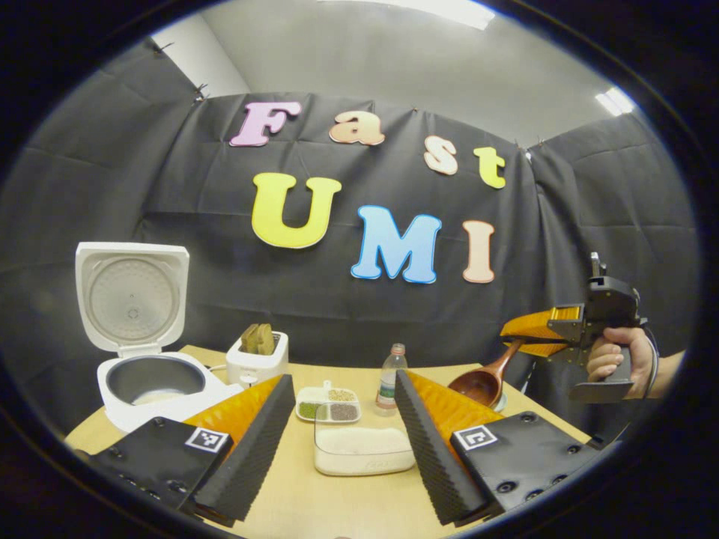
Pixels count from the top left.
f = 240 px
Which is the more faraway one, the surface at 293,365 or the surface at 365,135?
Answer: The surface at 365,135.
Which of the two, the surface at 222,206 or the surface at 158,318, is further from the camera?
Answer: The surface at 222,206.
What is the depth value of the surface at 170,168? Round it.
Answer: 29 inches.
what depth is the surface at 353,146 at
Round it.
Answer: 37 inches.
The surface at 365,180: more than 20 inches from the lens or not?
Answer: Yep.
distance from the surface at 353,146 to the surface at 293,365? Round it.
Answer: 42 inches.
Length of the straight line joining the surface at 158,318 and the surface at 222,206? Round it.
Answer: 24 inches.
Calculate the distance from the surface at 170,168 to the surface at 365,180. Round it.
Answer: 36 inches.
